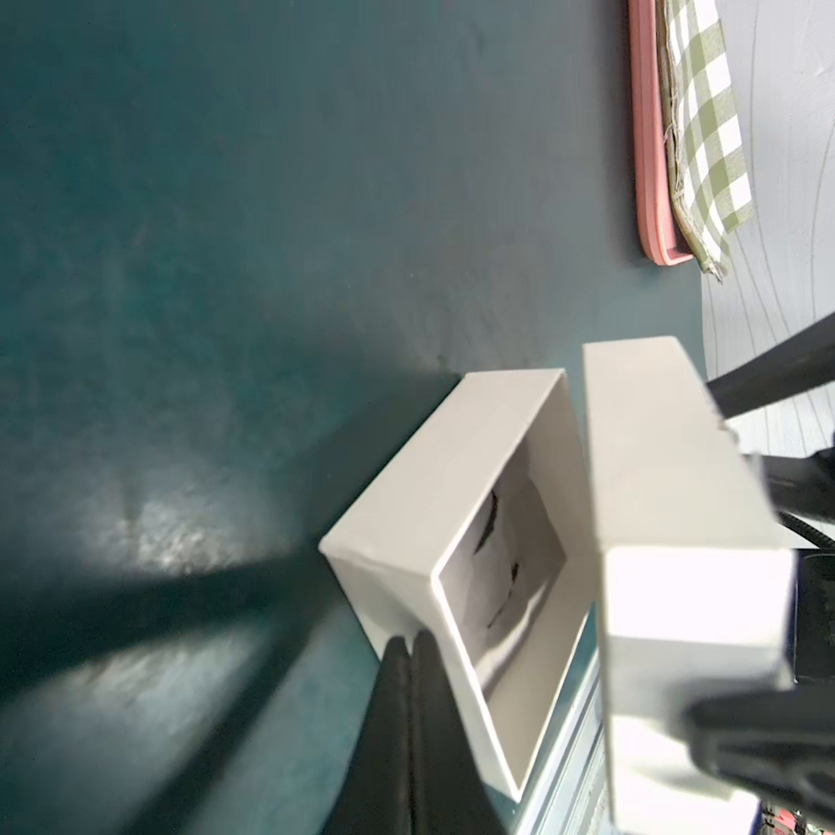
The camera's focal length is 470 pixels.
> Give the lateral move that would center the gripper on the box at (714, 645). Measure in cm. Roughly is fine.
6 centimetres right
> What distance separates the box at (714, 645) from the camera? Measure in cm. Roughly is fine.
9 centimetres
